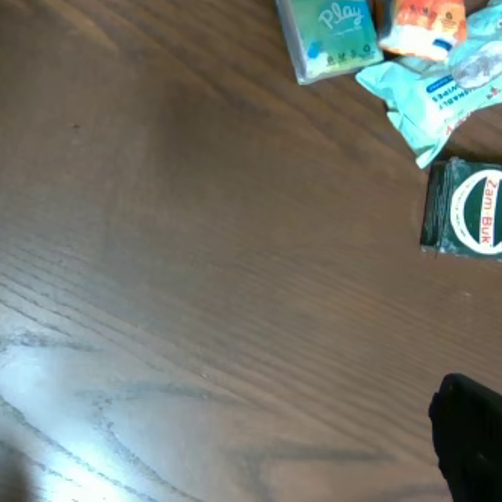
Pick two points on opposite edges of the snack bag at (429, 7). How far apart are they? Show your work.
Actual size ≈ 4.8 cm
Edges: (379, 11), (464, 5)
Apparent size = √((464 - 379)² + (11 - 5)²) = 85 px
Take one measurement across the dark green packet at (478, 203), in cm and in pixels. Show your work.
Actual size ≈ 6.2 cm
Edges: (471, 257), (484, 164)
Apparent size = √((484 - 471)² + (257 - 164)²) = 94 px
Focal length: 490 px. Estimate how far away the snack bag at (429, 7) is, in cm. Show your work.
Depth = focal length · actual size / apparent size = 490 · 4.8 / 85 = 27.7 cm
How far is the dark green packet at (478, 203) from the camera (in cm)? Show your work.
Depth = focal length · actual size / apparent size = 490 · 6.2 / 94 = 32.3 cm
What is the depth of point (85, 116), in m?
0.313
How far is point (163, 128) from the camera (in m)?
0.319
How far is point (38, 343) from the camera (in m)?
0.314
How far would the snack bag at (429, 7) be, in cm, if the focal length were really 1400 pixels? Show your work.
Depth = focal length · actual size / apparent size = 1400 · 4.8 / 85 = 79.1 cm
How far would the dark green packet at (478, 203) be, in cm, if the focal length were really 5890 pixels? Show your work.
Depth = focal length · actual size / apparent size = 5890 · 6.2 / 94 = 388.5 cm
